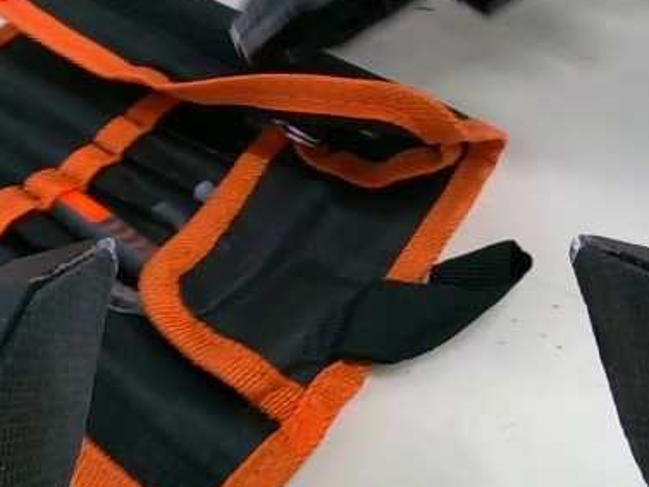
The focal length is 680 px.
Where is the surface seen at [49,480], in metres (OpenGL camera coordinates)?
(-0.032, -0.027, -0.078)

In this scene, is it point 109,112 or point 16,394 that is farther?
point 109,112

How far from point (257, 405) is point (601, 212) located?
10.6cm

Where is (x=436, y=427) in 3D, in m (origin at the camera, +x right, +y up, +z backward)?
(0.024, -0.039, -0.150)

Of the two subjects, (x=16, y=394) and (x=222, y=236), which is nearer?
(x=16, y=394)

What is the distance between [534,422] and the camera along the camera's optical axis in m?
0.151

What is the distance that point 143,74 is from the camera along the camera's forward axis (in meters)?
0.199

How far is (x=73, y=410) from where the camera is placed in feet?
0.282

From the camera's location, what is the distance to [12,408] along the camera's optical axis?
67mm

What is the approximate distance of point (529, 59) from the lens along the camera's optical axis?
22.0 cm

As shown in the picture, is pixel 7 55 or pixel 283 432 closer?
pixel 283 432

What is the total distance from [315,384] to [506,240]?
6.5cm

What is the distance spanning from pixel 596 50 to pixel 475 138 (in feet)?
0.221

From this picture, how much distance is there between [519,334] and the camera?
0.164 meters

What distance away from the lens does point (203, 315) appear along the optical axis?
0.528 feet

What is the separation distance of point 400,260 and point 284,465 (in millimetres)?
60

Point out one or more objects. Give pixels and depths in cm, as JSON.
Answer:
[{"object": "short black strap", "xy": [438, 293], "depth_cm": 17.0}]

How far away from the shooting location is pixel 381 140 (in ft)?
0.635
